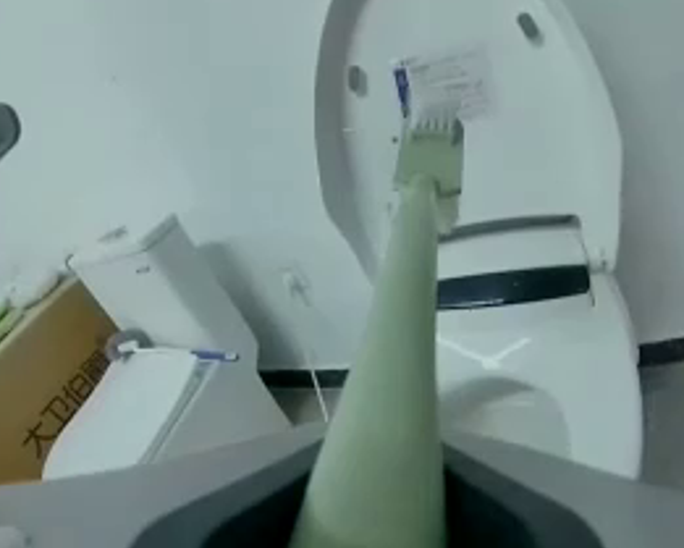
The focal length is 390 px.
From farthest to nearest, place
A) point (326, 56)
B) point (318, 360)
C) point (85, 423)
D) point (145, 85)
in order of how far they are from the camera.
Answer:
1. point (318, 360)
2. point (85, 423)
3. point (145, 85)
4. point (326, 56)

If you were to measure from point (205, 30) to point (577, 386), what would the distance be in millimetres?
834

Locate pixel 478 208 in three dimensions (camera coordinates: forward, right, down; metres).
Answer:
(0.571, 0.207, -0.098)

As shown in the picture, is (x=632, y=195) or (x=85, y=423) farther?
(x=85, y=423)

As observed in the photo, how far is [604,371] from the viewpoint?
422mm

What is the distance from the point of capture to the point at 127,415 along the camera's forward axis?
0.82 metres

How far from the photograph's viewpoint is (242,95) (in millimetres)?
701

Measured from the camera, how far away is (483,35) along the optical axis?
45.4cm

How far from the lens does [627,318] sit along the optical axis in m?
0.45

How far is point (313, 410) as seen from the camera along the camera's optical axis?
3.901ft

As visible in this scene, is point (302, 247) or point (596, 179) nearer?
point (596, 179)

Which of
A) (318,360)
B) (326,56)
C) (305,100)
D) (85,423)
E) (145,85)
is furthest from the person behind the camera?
(318,360)

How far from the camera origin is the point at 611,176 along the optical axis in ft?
1.39

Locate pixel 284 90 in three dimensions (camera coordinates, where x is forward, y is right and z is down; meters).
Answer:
(0.666, -0.109, -0.329)

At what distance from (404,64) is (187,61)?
45.0 centimetres

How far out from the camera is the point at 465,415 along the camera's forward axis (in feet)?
2.21

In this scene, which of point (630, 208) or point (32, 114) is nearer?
point (630, 208)

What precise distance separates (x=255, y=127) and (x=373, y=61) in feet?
0.98

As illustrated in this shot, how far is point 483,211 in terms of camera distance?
1.867 feet

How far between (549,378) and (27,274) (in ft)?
4.99

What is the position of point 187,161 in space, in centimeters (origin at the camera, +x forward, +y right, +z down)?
(84.5, -35.2, -24.7)

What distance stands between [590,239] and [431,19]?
39.3 cm

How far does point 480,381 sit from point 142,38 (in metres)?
0.89
